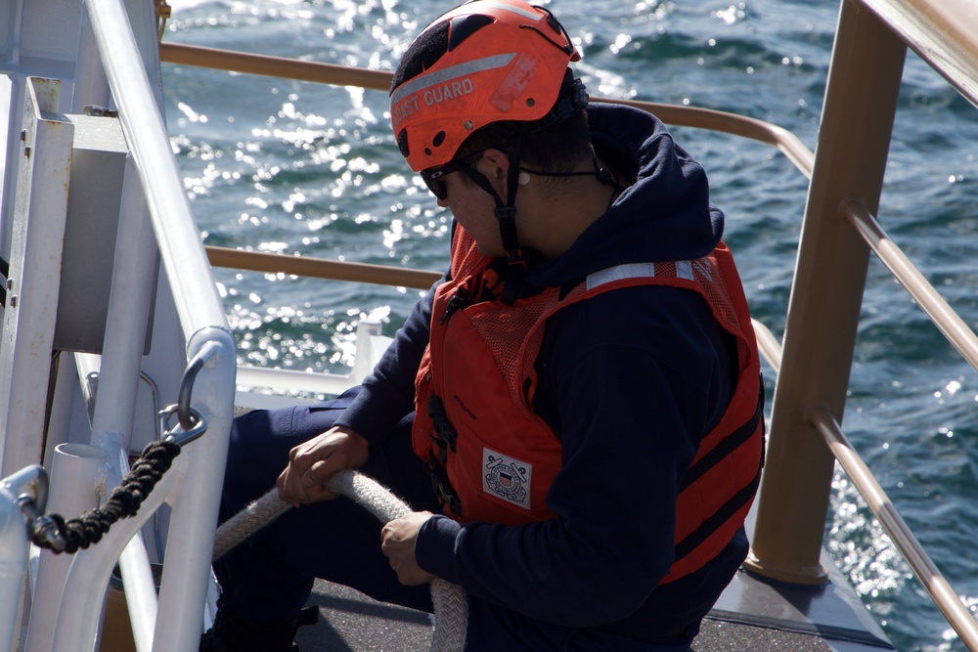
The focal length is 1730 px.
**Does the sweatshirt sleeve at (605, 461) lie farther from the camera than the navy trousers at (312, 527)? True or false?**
False.

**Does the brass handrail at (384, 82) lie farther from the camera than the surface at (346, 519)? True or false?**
True.

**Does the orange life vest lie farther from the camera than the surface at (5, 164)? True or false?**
False.

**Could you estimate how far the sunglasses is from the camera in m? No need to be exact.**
1.9 metres.

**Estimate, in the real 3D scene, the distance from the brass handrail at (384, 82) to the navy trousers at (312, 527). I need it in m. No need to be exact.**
1.1 metres.

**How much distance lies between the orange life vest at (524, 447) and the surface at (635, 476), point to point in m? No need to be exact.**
0.2 metres.

